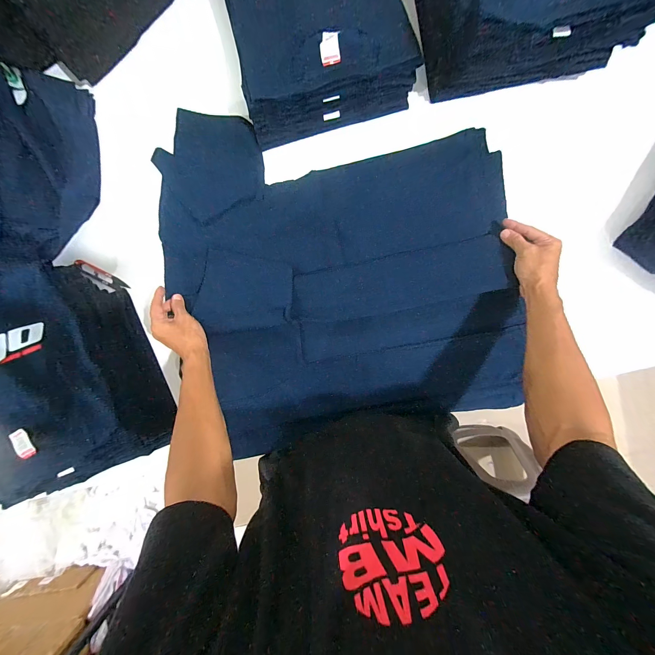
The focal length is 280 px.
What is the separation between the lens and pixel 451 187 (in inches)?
21.81

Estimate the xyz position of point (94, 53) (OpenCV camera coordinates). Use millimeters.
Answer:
(-489, -575, 582)

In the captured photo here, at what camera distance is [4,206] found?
51.4 centimetres

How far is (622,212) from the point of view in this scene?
21.34 inches

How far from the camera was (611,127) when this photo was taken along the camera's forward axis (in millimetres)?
587

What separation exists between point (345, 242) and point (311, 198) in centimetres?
10.9

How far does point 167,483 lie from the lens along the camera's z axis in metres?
0.36

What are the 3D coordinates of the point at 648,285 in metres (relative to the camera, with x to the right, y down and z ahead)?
(0.644, -0.084, 0.556)

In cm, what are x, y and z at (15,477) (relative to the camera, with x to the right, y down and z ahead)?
(-52.3, 25.1, 46.5)

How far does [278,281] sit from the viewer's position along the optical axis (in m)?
0.58

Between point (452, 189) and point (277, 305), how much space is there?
16.69 inches

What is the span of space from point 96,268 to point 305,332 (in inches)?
17.90

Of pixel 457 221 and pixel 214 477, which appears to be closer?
pixel 214 477

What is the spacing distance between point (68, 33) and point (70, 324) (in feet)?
1.89

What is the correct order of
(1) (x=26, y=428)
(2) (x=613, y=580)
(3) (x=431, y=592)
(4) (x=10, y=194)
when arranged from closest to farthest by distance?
(3) (x=431, y=592), (2) (x=613, y=580), (1) (x=26, y=428), (4) (x=10, y=194)

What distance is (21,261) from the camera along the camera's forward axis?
0.53 meters

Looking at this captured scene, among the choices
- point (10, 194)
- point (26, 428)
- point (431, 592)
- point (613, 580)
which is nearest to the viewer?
point (431, 592)

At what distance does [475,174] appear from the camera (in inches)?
21.15

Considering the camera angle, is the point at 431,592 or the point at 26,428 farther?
the point at 26,428

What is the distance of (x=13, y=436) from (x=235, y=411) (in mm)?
339

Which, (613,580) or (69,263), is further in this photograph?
(69,263)

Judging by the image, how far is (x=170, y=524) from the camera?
29.2 cm

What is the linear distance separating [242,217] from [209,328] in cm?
23.6
